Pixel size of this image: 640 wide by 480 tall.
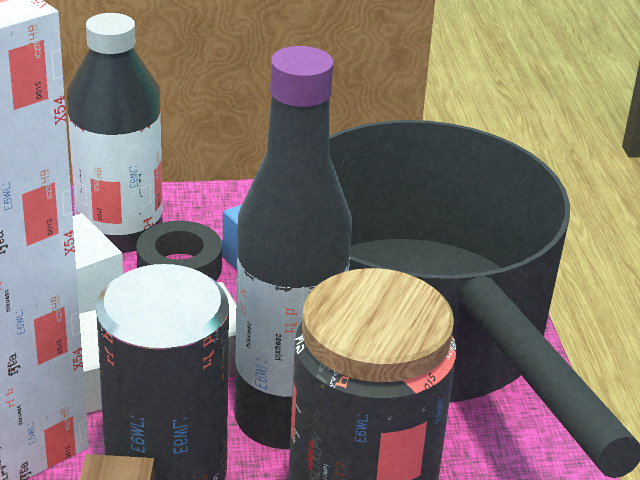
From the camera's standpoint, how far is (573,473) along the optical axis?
771 mm

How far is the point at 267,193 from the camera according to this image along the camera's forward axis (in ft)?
2.27

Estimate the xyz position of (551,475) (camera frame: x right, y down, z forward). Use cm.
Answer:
(13.0, 13.2, 76.9)

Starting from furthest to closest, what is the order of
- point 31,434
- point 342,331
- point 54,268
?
point 31,434, point 54,268, point 342,331

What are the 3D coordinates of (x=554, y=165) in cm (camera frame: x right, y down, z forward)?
(44.5, -14.1, 260.8)

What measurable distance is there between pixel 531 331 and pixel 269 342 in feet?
0.46

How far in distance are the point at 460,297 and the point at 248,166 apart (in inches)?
22.10

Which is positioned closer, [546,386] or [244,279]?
[546,386]

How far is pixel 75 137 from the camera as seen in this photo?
878 millimetres

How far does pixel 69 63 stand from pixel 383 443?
25.99 inches

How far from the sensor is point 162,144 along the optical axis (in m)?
1.27

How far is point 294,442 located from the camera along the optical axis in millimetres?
685

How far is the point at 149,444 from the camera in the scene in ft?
2.29

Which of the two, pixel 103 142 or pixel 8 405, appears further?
pixel 103 142

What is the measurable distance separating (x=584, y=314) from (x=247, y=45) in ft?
3.85

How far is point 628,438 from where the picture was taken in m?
0.61

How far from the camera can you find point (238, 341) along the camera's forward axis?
2.476ft
